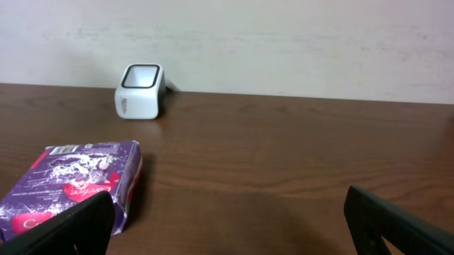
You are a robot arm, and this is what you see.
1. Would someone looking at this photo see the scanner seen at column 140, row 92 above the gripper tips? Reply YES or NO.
YES.
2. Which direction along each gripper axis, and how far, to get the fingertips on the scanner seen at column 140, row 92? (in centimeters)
17.2 left / 5.8 down / 37.6 forward
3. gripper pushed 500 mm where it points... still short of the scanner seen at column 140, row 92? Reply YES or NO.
NO.
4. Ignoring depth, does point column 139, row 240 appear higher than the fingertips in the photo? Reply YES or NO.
NO.
